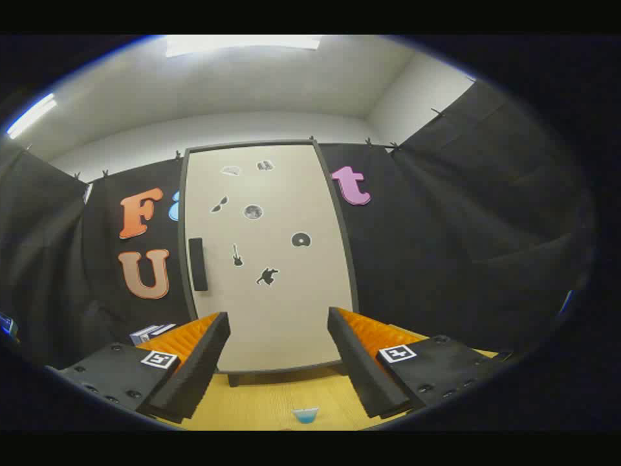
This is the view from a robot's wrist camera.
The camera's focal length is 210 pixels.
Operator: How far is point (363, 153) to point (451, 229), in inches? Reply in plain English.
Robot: It comes to 30.8 inches.
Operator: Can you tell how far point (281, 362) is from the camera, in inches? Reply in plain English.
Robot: Estimated at 17.7 inches.
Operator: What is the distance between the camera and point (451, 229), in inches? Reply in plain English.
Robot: Its depth is about 40.2 inches.
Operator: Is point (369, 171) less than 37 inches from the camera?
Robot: No.
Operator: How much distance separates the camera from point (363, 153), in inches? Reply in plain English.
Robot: The camera is 52.0 inches from point (363, 153).
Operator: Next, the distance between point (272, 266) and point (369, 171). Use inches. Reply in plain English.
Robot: Approximately 41.0 inches.
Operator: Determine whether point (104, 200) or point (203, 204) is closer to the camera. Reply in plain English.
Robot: Pretty sure it's point (203, 204).
